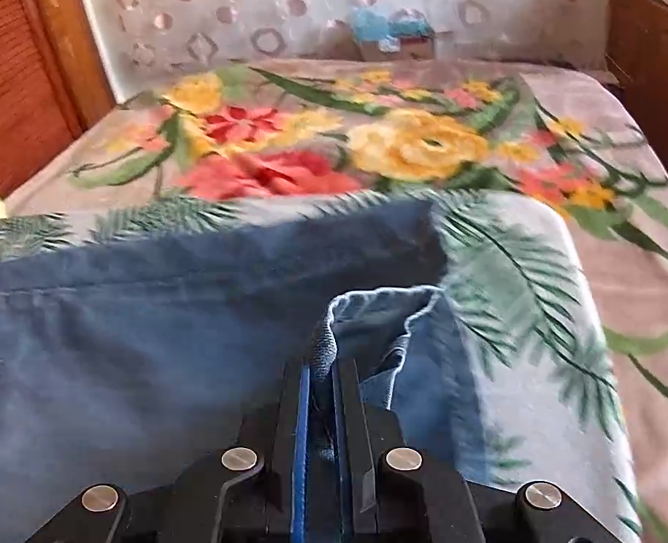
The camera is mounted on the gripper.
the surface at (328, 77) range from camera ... 53.5 inches
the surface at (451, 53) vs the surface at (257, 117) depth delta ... 21.8 inches
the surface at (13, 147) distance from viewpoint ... 40.0 inches
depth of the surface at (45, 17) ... 42.7 inches
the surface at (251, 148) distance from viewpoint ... 42.3 inches
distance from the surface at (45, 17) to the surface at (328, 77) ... 37.4 inches
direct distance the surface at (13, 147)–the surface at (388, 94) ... 42.0 inches
